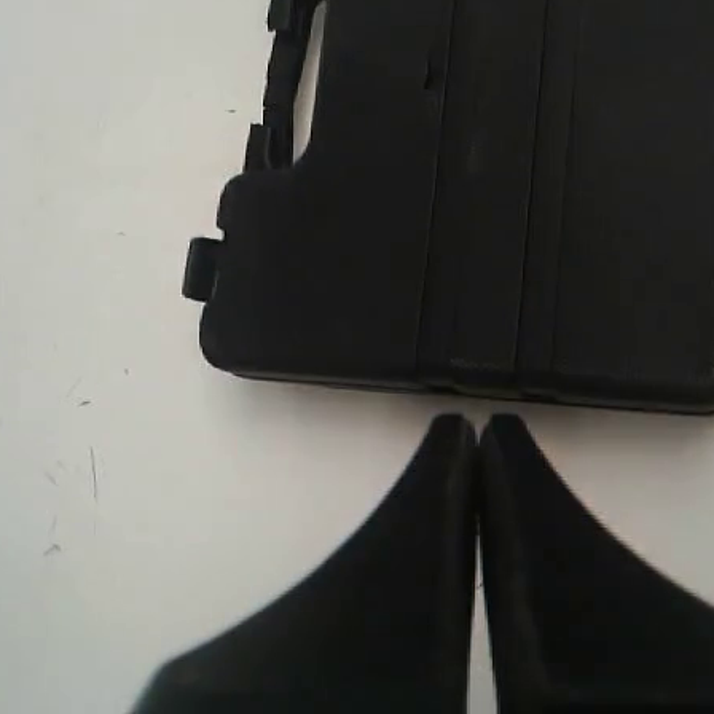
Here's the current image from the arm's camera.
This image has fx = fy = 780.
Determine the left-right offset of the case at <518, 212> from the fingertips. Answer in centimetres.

Around 2 centimetres right.

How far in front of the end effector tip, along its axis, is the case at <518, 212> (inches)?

That'd be 7 inches.

